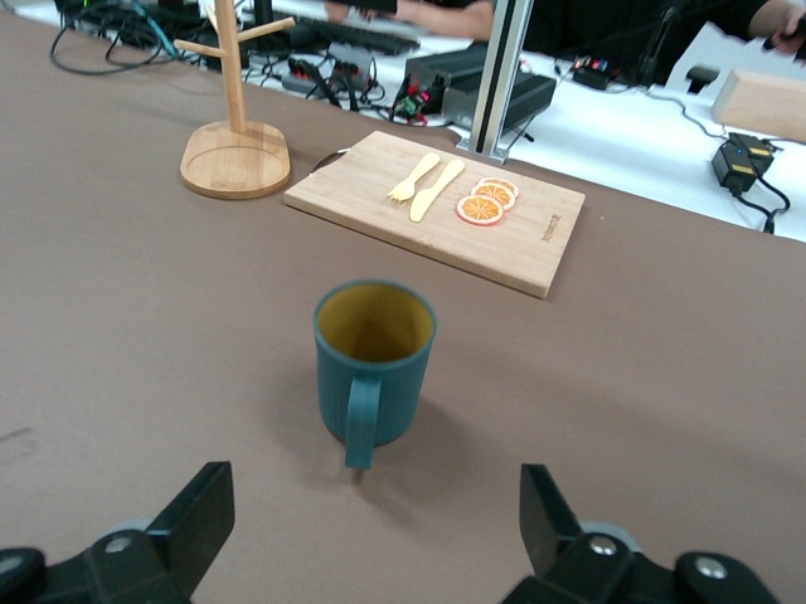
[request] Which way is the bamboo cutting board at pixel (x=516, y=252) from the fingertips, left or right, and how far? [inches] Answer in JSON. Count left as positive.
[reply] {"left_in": -5.2}
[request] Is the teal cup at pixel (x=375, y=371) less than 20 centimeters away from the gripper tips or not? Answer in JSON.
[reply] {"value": true}
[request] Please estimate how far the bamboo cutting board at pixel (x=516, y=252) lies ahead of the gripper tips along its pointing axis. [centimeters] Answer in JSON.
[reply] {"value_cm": 39.2}
